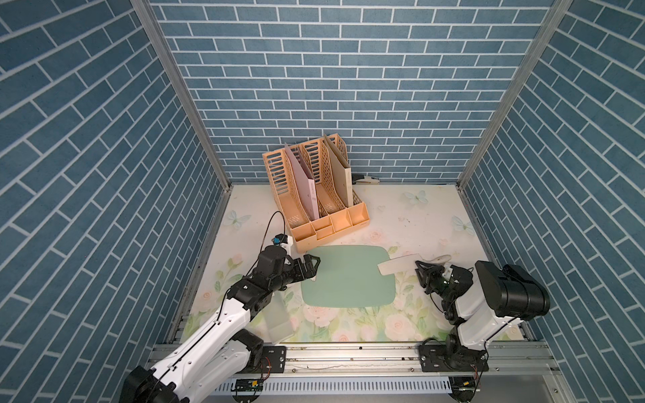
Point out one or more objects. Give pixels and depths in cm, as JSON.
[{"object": "green cutting board", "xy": [345, 276], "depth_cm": 92.7}, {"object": "beige folder", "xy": [343, 170], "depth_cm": 86.8}, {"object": "aluminium front rail", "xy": [542, 357], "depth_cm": 78.0}, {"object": "peach plastic file organizer", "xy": [311, 180], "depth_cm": 82.4}, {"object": "pink folder", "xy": [306, 184], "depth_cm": 83.4}]
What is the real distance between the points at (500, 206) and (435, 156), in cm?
34.4
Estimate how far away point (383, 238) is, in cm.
103.9
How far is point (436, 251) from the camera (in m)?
1.02
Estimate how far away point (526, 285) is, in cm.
49.6
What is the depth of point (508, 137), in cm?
95.3
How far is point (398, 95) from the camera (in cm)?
92.3
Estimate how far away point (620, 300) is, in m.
0.58
